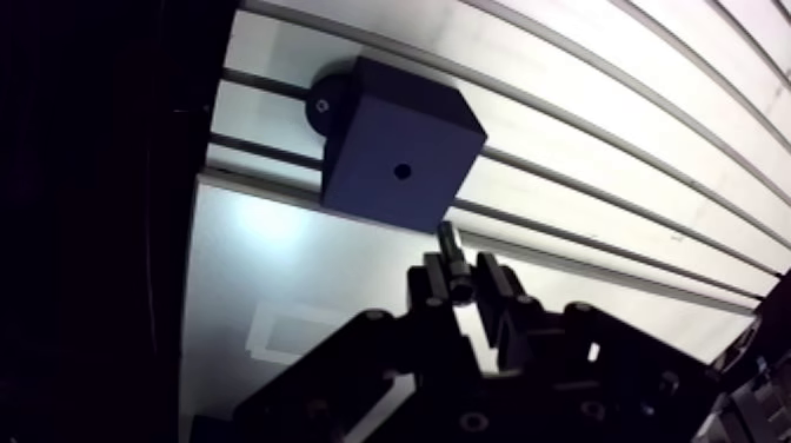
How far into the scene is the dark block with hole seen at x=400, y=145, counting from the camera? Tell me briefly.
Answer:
Its depth is about 243 millimeters.
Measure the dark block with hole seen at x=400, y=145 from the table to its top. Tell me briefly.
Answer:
I'd say 68 millimeters.
